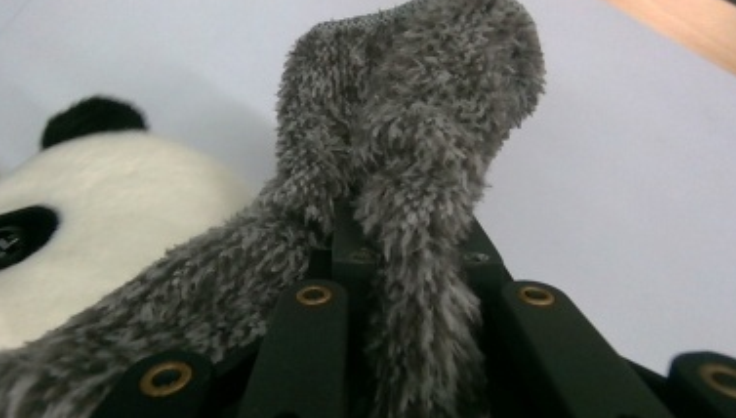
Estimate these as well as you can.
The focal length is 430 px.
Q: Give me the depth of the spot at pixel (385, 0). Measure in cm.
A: 24.5 cm
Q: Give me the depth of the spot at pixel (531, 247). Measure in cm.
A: 21.5 cm
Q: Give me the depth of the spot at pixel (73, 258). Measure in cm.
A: 9.2 cm
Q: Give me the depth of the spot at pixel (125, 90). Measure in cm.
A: 22.8 cm
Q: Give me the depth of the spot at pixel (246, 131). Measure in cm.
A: 22.4 cm
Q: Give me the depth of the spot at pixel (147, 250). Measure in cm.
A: 9.3 cm
